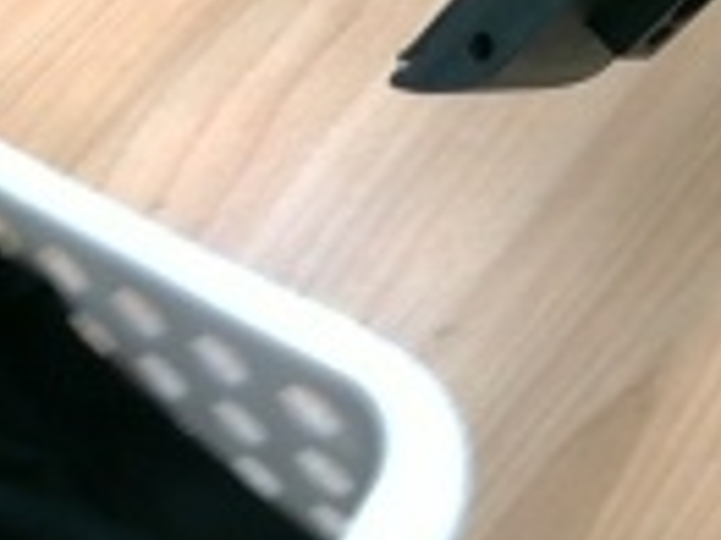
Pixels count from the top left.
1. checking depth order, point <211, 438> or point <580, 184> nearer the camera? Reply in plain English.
Point <211, 438> sits closer.
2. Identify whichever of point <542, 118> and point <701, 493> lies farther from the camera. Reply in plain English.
Point <542, 118> sits farther back.
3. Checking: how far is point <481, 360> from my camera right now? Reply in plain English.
23.3 cm.
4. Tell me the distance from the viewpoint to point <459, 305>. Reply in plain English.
It's roughly 24.2 cm from the lens.
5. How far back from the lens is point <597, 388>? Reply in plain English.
I'd say 22.7 cm.
